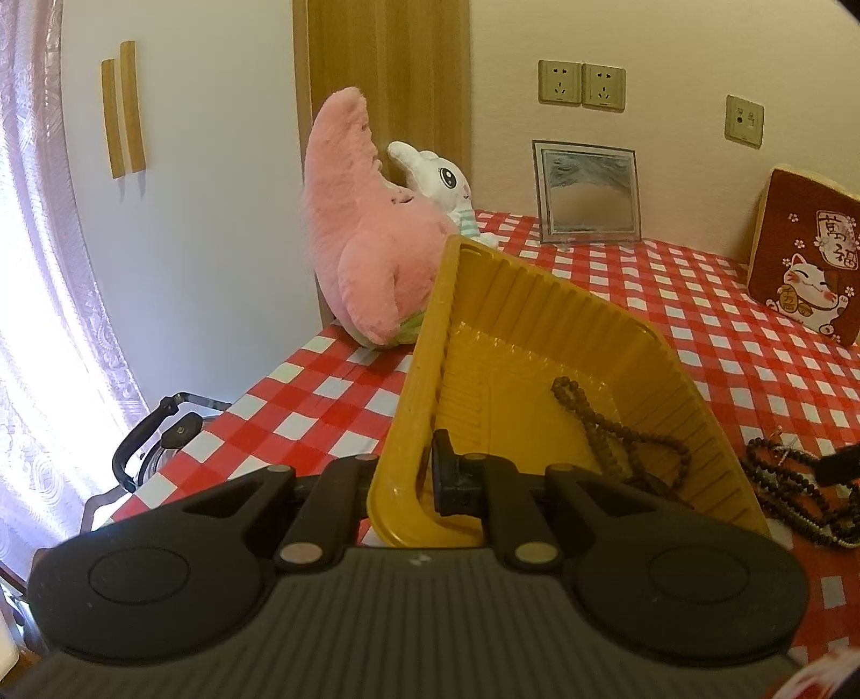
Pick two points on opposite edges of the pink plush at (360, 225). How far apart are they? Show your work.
Physical span ~ 11.2 cm
Endpoints: (311, 260), (411, 190)
Span in the image = sqrt((411 - 311)**2 + (260 - 190)**2) = 122 px
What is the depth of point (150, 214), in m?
0.525
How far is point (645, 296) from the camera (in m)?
0.486
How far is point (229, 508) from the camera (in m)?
0.073
